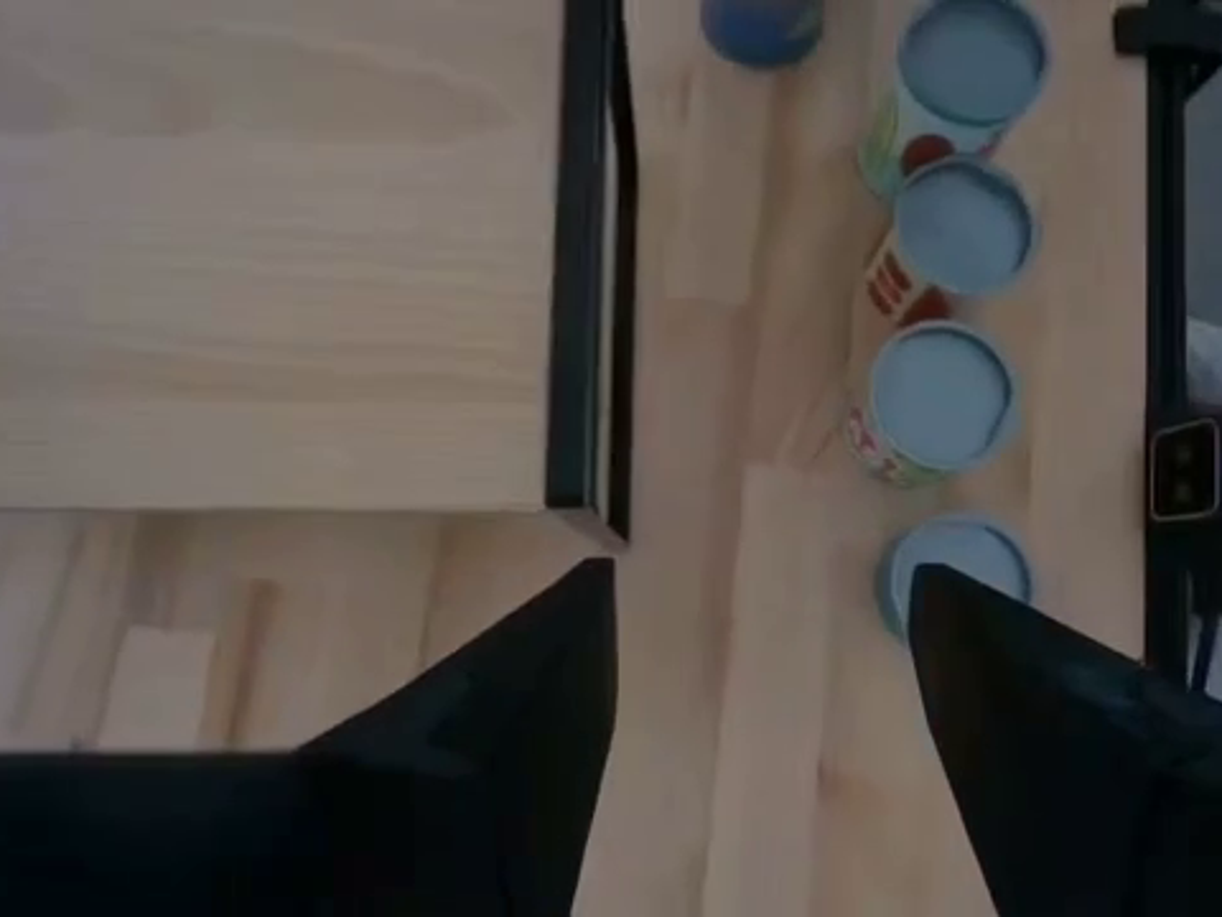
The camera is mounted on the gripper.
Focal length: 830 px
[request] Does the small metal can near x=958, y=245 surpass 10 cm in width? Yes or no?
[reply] no
